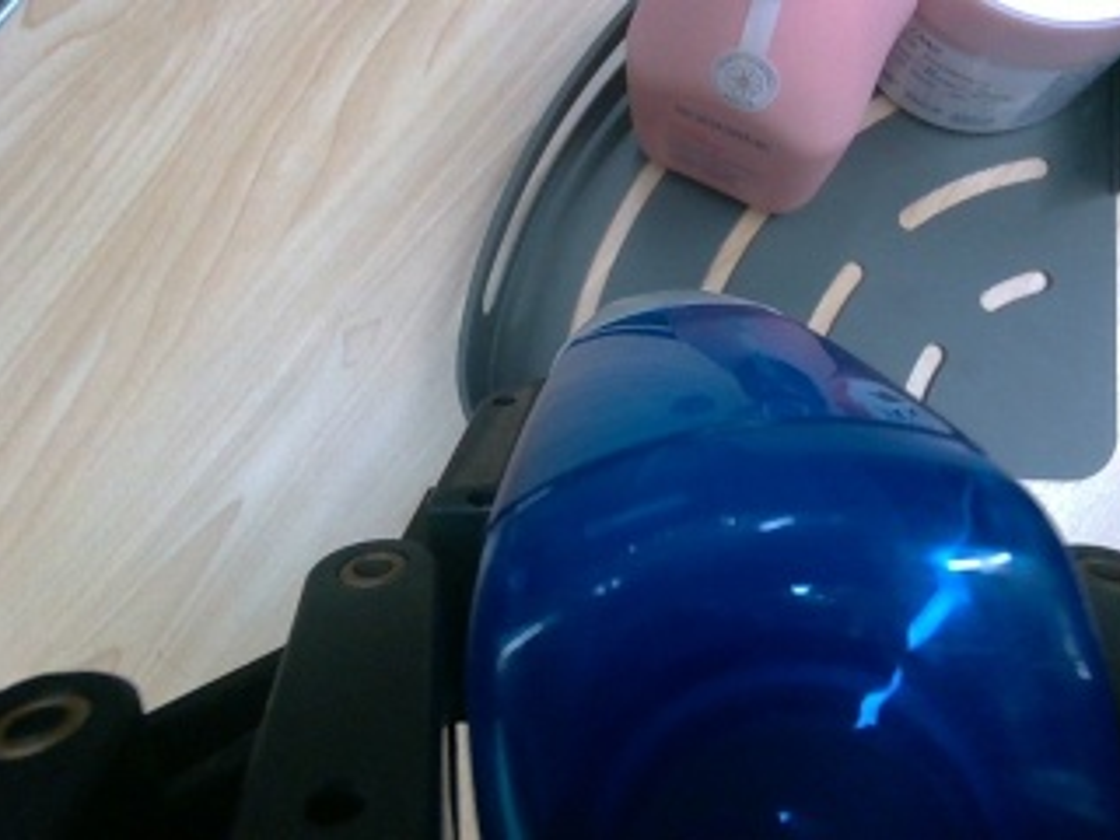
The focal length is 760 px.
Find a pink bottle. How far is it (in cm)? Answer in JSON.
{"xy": [754, 71], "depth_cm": 18.7}
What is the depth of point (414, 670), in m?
0.07
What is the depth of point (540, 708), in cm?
6.5
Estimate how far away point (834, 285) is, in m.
0.27
